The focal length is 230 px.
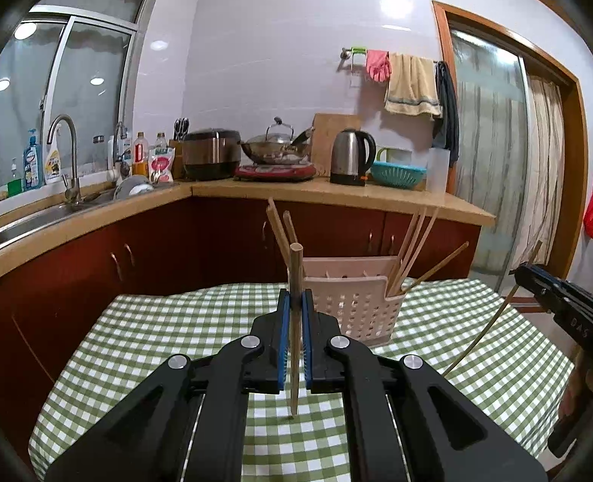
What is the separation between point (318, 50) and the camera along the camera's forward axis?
1.02 meters

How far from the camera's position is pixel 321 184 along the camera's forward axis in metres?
0.91

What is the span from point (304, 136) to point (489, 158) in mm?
1414

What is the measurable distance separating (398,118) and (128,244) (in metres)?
1.35

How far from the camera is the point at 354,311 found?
328 mm

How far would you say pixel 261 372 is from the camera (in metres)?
0.07

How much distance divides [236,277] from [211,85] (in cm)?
126.4

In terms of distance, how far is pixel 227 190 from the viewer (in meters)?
0.81

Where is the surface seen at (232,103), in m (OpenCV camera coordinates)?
(-0.403, -0.864, 1.245)

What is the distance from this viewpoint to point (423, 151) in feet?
3.52

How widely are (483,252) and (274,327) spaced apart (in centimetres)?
187.8

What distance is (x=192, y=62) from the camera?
1199 mm

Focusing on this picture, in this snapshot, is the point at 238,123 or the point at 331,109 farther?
the point at 238,123

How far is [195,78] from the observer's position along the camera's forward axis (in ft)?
4.06

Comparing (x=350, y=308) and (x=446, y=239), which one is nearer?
(x=350, y=308)

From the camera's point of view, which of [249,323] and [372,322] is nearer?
[372,322]

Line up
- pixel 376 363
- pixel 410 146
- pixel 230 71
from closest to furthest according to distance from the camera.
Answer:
pixel 376 363, pixel 410 146, pixel 230 71

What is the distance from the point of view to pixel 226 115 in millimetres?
1283

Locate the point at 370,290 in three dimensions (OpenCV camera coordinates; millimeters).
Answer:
(105, 70, 313)

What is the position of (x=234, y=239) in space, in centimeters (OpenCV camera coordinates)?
(-23.8, -0.7, 88.0)

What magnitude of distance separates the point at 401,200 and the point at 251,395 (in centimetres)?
65.4

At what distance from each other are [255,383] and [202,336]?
0.37 meters

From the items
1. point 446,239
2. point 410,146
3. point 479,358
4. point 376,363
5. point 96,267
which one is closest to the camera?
point 376,363
